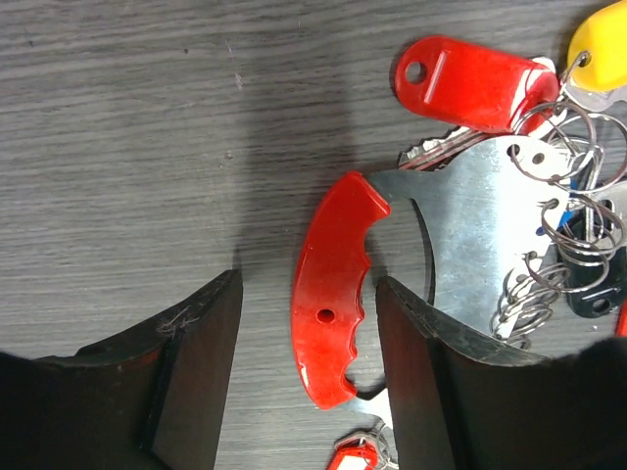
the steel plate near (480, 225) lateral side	right
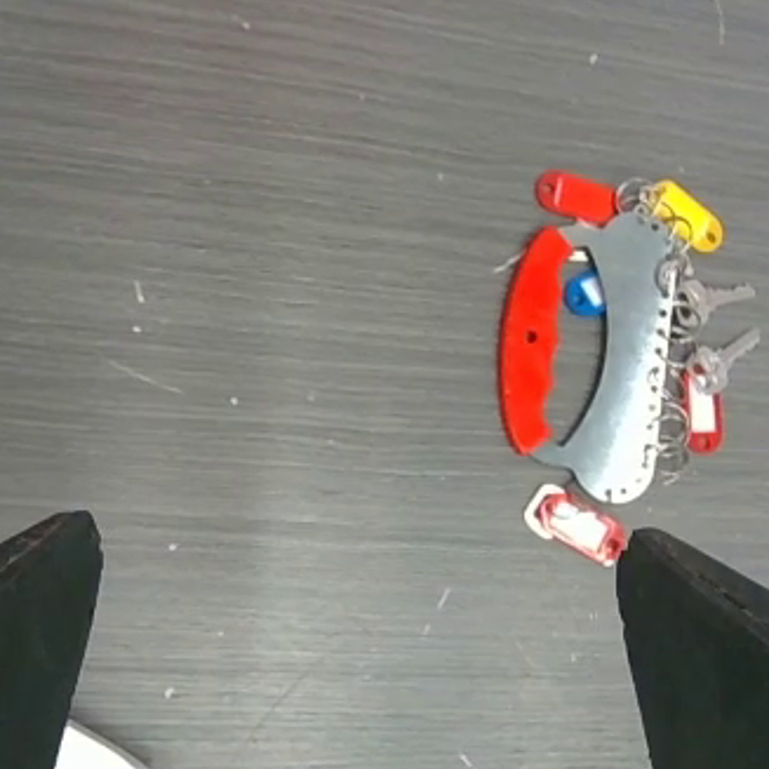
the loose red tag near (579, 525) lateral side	right
